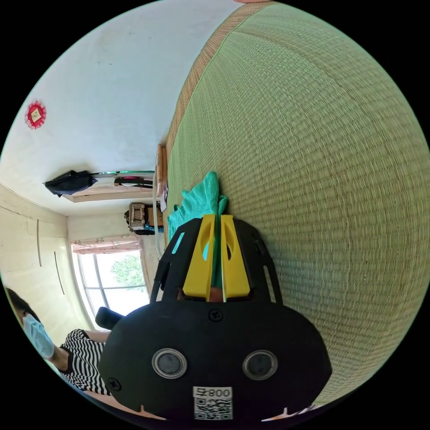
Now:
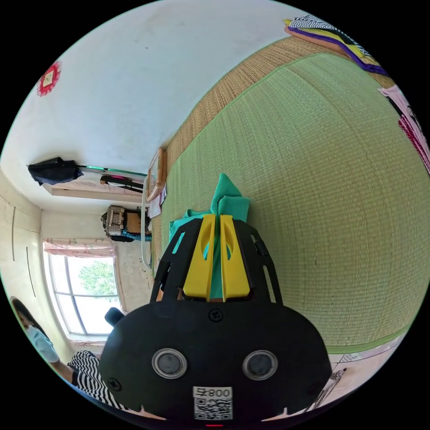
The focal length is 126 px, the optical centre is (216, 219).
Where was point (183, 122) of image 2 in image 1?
[173, 116]
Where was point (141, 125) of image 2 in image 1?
[135, 129]
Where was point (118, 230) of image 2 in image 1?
[141, 224]
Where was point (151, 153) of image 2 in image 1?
[153, 150]
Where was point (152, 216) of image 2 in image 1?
[162, 210]
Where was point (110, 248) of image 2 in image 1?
[136, 242]
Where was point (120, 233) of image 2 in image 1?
[143, 227]
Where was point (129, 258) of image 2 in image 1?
[154, 249]
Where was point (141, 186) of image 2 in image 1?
[151, 183]
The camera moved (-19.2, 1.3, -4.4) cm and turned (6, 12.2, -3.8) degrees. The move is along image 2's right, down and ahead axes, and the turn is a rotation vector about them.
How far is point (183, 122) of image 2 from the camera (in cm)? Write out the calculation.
In image 1: (173, 116)
Lens distortion: too large to triangulate
Depth by eye ≈ 79.7 cm
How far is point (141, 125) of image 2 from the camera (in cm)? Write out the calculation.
In image 1: (135, 129)
Lens distortion: too large to triangulate
Depth by eye ≈ 73.8 cm
